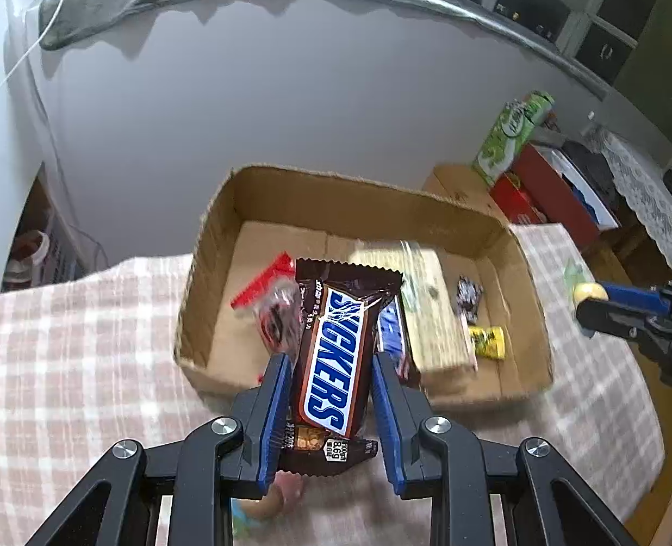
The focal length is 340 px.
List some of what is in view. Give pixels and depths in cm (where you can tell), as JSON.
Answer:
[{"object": "yellow candy", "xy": [486, 341], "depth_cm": 26.6}, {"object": "cardboard box", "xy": [364, 197], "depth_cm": 27.9}, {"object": "checked desk", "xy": [37, 377]}, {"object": "long pale wafer pack", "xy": [432, 312], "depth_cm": 24.0}]

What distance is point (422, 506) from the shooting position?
193 millimetres

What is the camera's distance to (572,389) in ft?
0.898

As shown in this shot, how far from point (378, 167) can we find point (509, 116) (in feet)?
1.327

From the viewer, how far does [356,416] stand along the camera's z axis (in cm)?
10.4

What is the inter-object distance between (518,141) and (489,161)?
124 mm

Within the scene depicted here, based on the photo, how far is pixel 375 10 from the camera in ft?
1.547

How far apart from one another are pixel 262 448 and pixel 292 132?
68.5 centimetres

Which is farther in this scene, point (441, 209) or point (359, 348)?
point (441, 209)

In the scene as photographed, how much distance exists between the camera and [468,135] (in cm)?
81.9

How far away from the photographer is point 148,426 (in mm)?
185

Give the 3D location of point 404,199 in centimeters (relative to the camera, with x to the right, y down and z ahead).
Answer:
(5.9, -6.4, 28.2)

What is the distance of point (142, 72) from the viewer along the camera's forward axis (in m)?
0.430

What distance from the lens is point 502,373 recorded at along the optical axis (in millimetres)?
260

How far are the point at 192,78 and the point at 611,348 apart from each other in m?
0.777

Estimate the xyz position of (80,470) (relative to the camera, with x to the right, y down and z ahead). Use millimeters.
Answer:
(-176, 137, 149)

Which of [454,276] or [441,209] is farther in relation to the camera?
[454,276]

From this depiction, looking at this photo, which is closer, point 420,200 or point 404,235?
point 420,200
